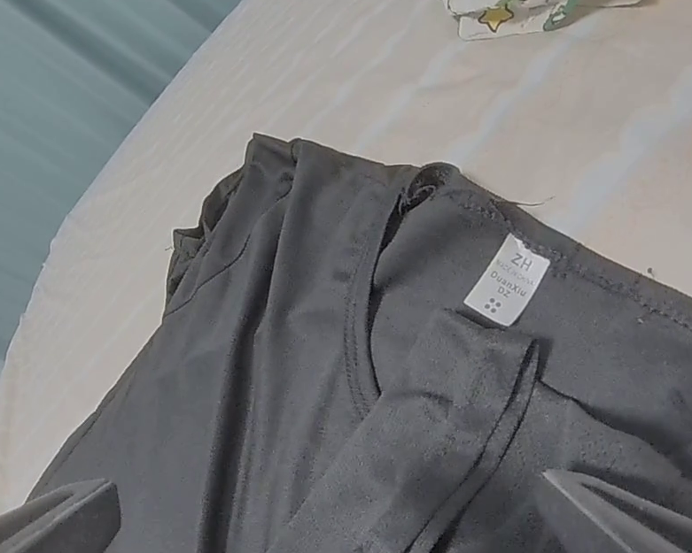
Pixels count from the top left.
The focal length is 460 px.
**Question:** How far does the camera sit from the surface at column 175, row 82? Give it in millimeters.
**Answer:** 1047 millimeters

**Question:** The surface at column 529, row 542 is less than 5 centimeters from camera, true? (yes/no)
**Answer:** no

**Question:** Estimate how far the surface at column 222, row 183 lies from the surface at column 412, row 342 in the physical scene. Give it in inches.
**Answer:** 10.1 inches

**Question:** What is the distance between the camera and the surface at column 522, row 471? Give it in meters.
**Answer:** 0.134 meters

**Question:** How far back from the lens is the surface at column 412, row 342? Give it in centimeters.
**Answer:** 18.7 centimeters

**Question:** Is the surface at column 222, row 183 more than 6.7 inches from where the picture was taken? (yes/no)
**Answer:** yes

